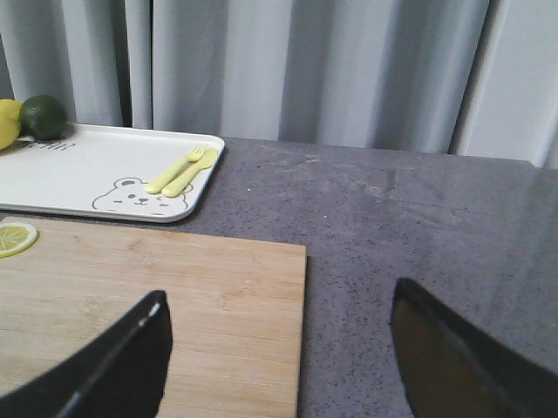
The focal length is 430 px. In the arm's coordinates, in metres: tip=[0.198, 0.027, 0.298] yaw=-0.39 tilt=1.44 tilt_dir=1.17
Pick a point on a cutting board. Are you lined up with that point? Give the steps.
Cutting board: at (235, 291)
Where the gripper would land if lowered straight down: below the image
Gap right in the image ~ -0.038 m
Gap up in the image ~ 0.213 m
Image right, in the arm's axes = (cos(yaw), sin(yaw)) = (cos(-0.39), sin(-0.39)) = (0.925, -0.380)
Image up, in the arm's axes = (-sin(yaw), cos(yaw)) = (0.380, 0.925)
Move = gap right * image right + gap up * image up = -0.038 * (0.925, -0.380) + 0.213 * (0.380, 0.925) = (0.046, 0.211) m
Target = tip + move = (0.198, 0.027) + (0.046, 0.211) = (0.244, 0.238) m
Distance to move = sqrt(0.046**2 + 0.211**2) = 0.216 m
Lined up (within 0.02 m)? 0.216 >= 0.02, so no
